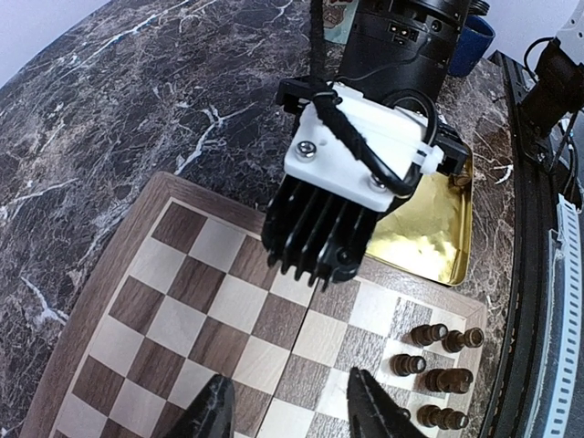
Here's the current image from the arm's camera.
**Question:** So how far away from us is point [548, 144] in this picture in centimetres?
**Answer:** 33.4 cm.

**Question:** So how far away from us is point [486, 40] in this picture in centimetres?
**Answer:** 31.4 cm.

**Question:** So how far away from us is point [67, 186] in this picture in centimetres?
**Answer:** 24.8 cm.

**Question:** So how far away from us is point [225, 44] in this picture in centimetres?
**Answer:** 35.7 cm.

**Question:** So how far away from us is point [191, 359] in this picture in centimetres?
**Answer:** 17.4 cm.

